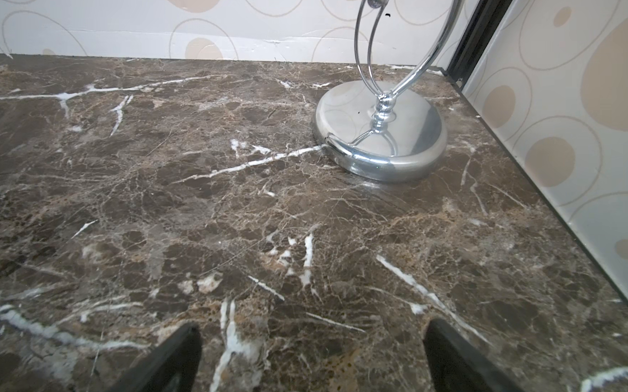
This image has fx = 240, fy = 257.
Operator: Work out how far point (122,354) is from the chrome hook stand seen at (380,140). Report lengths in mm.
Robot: 248 mm.
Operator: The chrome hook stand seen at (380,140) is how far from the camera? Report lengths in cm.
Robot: 24.1 cm.
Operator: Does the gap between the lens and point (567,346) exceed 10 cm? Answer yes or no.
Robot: Yes.
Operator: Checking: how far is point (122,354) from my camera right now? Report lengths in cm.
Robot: 13.9 cm.
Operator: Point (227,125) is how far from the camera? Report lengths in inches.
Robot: 10.5 in.
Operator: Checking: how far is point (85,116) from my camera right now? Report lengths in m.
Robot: 0.258 m.
